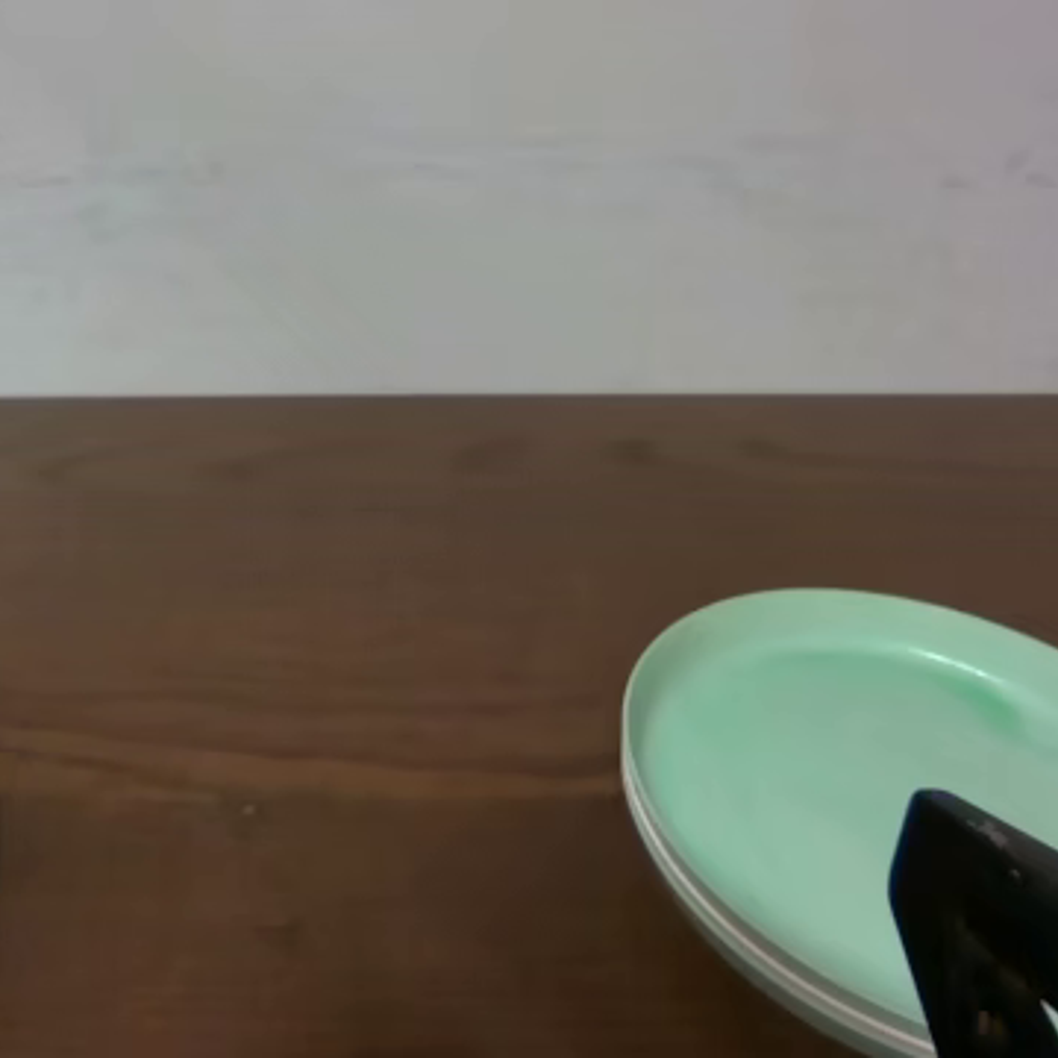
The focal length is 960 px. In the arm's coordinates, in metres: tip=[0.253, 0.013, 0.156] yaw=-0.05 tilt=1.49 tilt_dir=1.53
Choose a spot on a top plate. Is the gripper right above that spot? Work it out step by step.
Top plate: pixel (912, 768)
Spot straight below the gripper: below the picture
Error right in the picture ≈ 0.160 m
Error up in the picture ≈ 0.175 m
Picture right, in the arm's axes = (cos(yaw), sin(yaw)) = (cos(-0.05), sin(-0.05)) = (0.999, -0.050)
Picture up, in the arm's axes = (-sin(yaw), cos(yaw)) = (0.050, 0.999)
Move = error right × picture right + error up × picture up = 0.160 × (0.999, -0.050) + 0.175 × (0.050, 0.999) = (0.169, 0.167) m
Goal = tip + move = (0.253, 0.013) + (0.169, 0.167) = (0.422, 0.180) m
Distance to move = √(0.169² + 0.167²) = 0.238 m
Lined up (within 0.02 m)? 0.238 ≥ 0.02, so no
